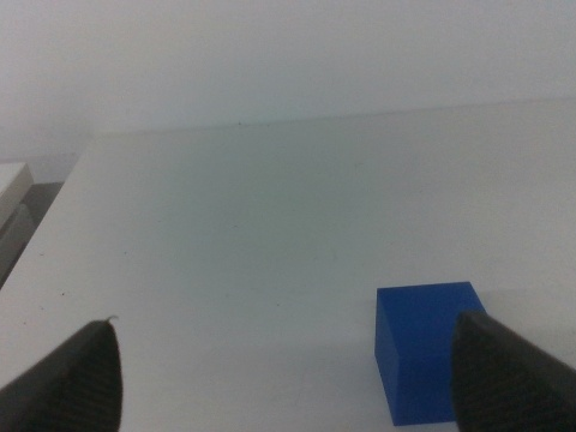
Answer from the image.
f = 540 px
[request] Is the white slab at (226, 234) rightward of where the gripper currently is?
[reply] no
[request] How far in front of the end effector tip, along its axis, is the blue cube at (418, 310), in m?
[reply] around 0.140 metres
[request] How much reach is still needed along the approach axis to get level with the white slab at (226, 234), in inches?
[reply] around 12.1 inches
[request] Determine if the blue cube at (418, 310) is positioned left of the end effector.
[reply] no
